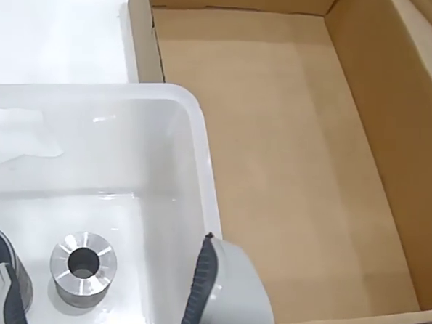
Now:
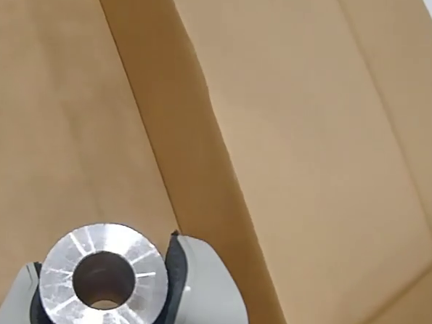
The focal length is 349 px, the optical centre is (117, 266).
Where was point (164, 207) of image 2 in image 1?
[384, 208]
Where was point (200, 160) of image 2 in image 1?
out of view
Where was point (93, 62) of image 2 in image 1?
[339, 106]
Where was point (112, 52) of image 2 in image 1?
[350, 104]
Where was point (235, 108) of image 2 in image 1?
out of view
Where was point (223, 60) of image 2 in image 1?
out of view
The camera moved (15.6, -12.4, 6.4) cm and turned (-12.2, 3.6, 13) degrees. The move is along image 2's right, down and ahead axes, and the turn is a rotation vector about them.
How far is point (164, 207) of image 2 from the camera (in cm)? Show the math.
Match in image 1: (384, 208)
Lens distortion: too large to triangulate
Depth by eye ≈ 21.0 cm
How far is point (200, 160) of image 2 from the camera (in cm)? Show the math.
Match in image 1: out of view, so can't triangulate
Depth by eye ≈ 16.7 cm
